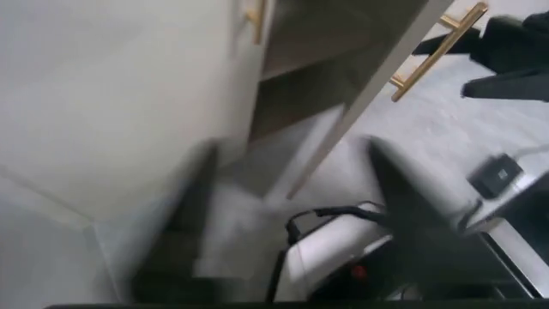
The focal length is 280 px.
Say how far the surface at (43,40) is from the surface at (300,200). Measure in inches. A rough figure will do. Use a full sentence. Measured in 3D, the distance from the surface at (43,40) to the surface at (300,200) is 28 inches.
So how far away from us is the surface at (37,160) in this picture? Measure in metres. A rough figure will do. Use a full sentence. Measured from the camera, the surface at (37,160) is 0.40 metres away.
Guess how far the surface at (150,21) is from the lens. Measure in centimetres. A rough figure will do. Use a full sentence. Along the camera's viewing axis, the surface at (150,21) is 32 centimetres out.
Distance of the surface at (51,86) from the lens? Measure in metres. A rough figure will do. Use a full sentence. The surface at (51,86) has a depth from the camera of 0.32 metres.
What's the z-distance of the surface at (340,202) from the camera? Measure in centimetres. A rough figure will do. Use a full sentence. In camera coordinates, the surface at (340,202) has a depth of 89 centimetres.
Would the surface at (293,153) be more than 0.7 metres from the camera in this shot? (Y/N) Y
